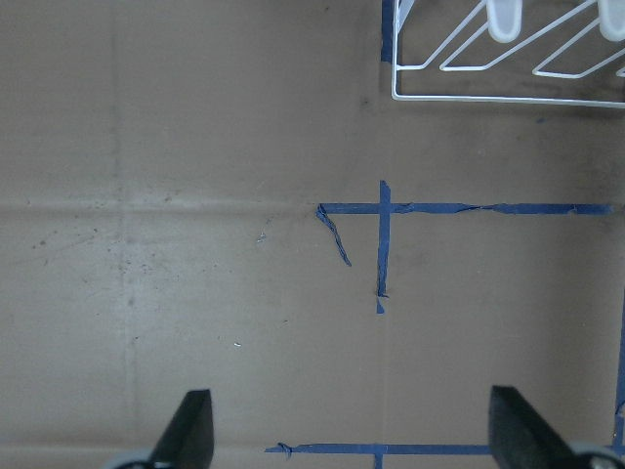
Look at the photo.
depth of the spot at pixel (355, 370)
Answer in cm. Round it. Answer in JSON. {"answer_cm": 45}
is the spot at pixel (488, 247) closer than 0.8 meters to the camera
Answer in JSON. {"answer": true}
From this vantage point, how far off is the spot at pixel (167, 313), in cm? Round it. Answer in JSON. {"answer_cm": 44}
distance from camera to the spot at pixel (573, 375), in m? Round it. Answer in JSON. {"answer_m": 0.45}
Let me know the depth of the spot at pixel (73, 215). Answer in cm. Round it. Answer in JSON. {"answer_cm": 44}
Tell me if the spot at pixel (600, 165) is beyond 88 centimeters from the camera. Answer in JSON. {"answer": false}
